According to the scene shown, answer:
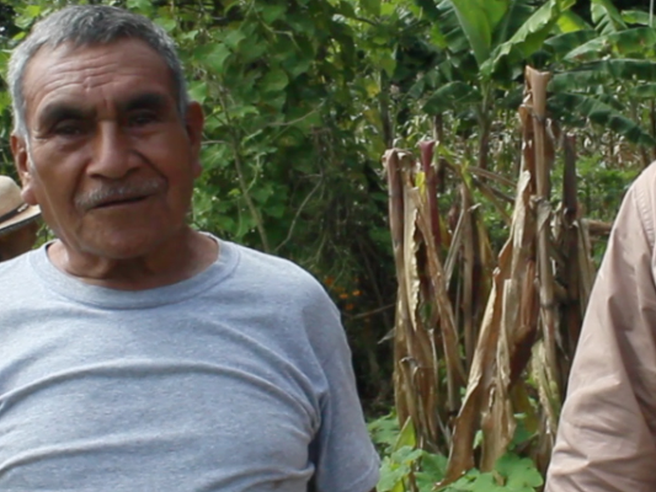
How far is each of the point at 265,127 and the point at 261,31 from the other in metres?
0.40

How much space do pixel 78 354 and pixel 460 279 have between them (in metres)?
2.29

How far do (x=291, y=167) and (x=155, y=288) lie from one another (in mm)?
3614

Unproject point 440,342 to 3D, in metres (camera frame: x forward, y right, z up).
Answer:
(3.81, 0.37, -0.32)

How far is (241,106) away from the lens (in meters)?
4.81

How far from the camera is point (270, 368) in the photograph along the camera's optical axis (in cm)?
161

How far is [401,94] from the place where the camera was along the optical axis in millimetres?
7235

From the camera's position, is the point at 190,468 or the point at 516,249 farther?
the point at 516,249

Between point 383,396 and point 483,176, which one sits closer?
point 483,176

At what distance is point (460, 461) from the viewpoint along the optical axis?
3.46m

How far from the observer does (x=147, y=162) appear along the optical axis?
5.38 ft

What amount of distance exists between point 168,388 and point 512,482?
1.98 m

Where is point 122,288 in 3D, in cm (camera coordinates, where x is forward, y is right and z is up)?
(165, -29, -6)

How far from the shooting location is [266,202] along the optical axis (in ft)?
16.6

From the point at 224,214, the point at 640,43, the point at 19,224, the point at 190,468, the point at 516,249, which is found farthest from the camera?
the point at 640,43

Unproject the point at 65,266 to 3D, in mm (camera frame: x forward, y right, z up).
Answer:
(1696, -378, -30)

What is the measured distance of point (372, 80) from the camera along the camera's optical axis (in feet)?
19.0

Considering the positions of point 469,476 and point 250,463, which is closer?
point 250,463

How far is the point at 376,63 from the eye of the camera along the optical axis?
566 cm

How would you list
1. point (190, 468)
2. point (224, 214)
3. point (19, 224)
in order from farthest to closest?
point (224, 214) > point (19, 224) > point (190, 468)

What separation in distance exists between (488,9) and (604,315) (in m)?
4.93

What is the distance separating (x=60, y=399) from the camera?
1548mm

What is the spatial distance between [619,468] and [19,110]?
104 centimetres
